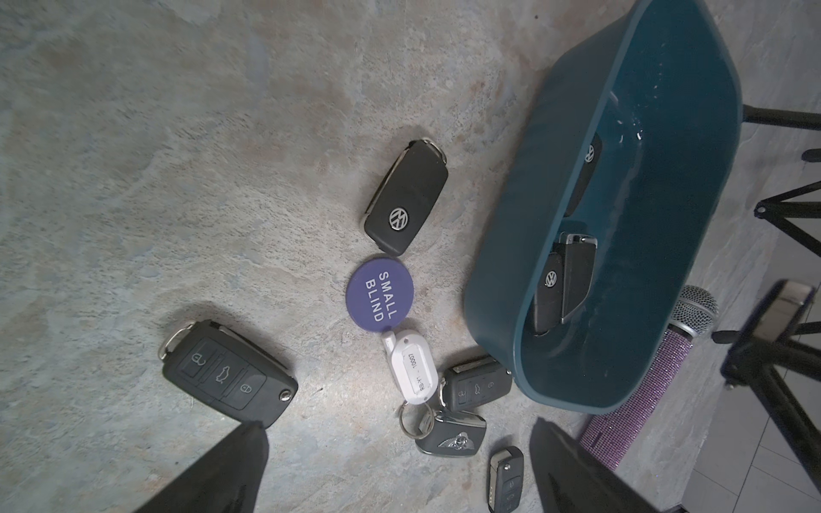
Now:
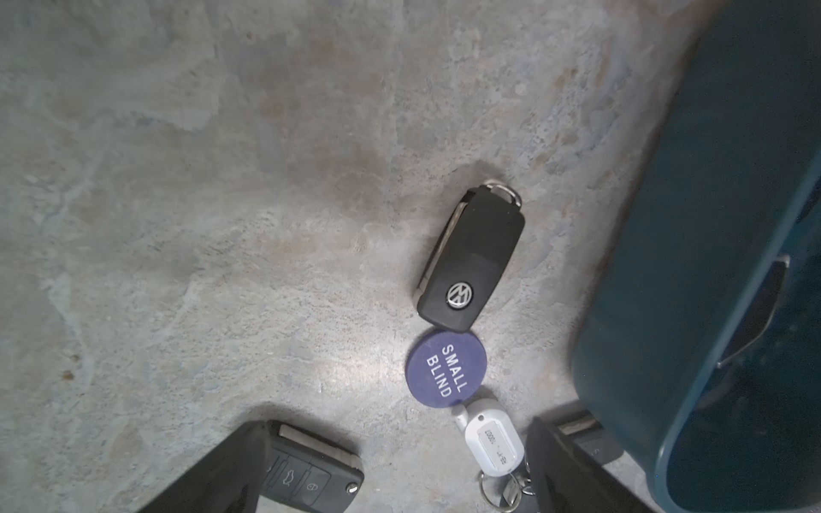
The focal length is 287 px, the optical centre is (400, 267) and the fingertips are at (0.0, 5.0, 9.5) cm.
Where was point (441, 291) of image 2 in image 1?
[384, 211]
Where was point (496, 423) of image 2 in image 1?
[417, 348]
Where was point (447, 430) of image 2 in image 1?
[375, 358]
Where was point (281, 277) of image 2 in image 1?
[246, 176]
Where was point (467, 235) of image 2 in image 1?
[407, 171]
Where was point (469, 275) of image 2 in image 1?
[406, 203]
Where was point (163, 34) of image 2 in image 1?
out of view
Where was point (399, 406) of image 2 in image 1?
[336, 328]
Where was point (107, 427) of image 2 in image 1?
[4, 301]
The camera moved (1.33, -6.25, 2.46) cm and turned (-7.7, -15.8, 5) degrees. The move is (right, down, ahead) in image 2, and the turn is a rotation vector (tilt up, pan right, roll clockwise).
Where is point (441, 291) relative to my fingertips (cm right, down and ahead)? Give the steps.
In image 1: (384, 211)
Lens distortion: small
Without the rotation = (384, 211) rotated by (7.7, 15.8, -5) degrees = (458, 166)
Disparity in y = 166 - 291 = -125 px
Pixels from centre = 166 - 267 = -101 px
Depth = (focal length * move down - pixels from centre * move ahead) / disparity = (287 * (-6.25) - (-101) * 2.46) / (-125) = (-1793.75 - (-248.46)) / (-125) = -1545.29 / (-125) = 12.4 cm
Right of the camera = (x - centre x) * depth / focal length = (441 - 400) * 12.4 / 287 = 1.8 cm
Down from the camera = (y - centre y) * depth / focal length = (291 - 267) * 12.4 / 287 = 1.0 cm
Offset = (right, down, depth) - fingertips = (1.8, 1.0, 12.4) - (0.0, 5.0, 9.5) = (1.8, -4.0, 2.9) cm
Between the fingers? no
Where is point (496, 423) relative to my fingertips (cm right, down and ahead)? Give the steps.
In image 1: (417, 348)
Lens distortion: small
Without the rotation = (417, 348) rotated by (7.7, 15.8, -5) degrees = (504, 306)
Disparity in y = 306 - 423 = -117 px
Pixels from centre = 306 - 267 = 39 px
Depth = (focal length * move down - pixels from centre * move ahead) / disparity = (287 * (-6.25) - 39 * 2.46) / (-117) = (-1793.75 - 95.94) / (-117) = -1889.69 / (-117) = 16.2 cm
Right of the camera ≈ 5.4 cm
Down from the camera ≈ 8.2 cm
Offset = (right, down, depth) - fingertips = (5.4, 8.2, 16.2) - (0.0, 5.0, 9.5) = (5.4, 3.2, 6.7) cm
Between the fingers? no
